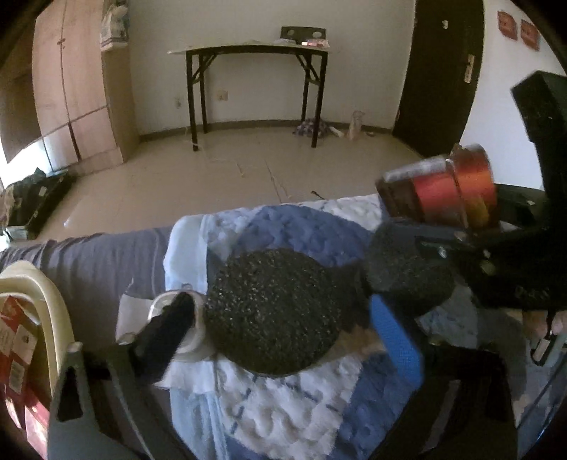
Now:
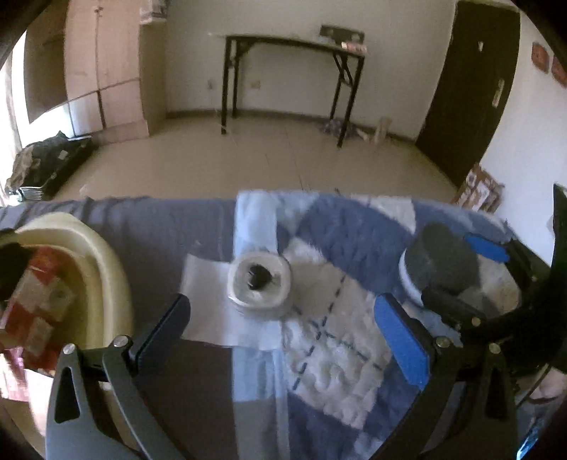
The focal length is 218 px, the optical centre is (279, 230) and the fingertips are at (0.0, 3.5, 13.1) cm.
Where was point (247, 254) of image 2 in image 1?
[165, 292]
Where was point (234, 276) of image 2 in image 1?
[150, 317]
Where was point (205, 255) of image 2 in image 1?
[139, 293]
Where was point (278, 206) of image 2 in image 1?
[211, 229]
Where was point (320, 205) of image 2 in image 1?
[259, 220]
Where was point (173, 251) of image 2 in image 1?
[112, 291]
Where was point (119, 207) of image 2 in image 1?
[72, 248]
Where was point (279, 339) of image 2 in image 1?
[212, 382]
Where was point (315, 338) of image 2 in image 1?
[252, 379]
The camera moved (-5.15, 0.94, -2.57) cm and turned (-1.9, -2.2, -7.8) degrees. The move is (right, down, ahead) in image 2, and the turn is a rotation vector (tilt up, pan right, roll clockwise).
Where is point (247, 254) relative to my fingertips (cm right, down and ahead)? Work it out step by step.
Match in image 1: (165, 292)
Lens distortion: too large to triangulate
Depth ≈ 14.7 cm
Right of the camera = (x - centre x) × depth / focal length = (247 - 279) × 14.7 / 218 = -2.2 cm
Down from the camera = (y - centre y) × depth / focal length = (254 - 230) × 14.7 / 218 = 1.6 cm
Offset = (right, down, depth) - fingertips = (-2.2, 1.6, 14.7) - (0.0, 3.5, 13.1) = (-2.2, -1.9, 1.6) cm
Between the fingers? no
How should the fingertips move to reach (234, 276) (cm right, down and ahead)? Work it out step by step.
Match in image 1: (150, 317)
Lens distortion: too large to triangulate
Depth ≈ 13.7 cm
Right of the camera = (x - centre x) × depth / focal length = (234 - 279) × 13.7 / 218 = -2.8 cm
Down from the camera = (y - centre y) × depth / focal length = (276 - 230) × 13.7 / 218 = 2.9 cm
Offset = (right, down, depth) - fingertips = (-2.8, 2.9, 13.7) - (0.0, 3.5, 13.1) = (-2.8, -0.6, 0.6) cm
Between the fingers? maybe
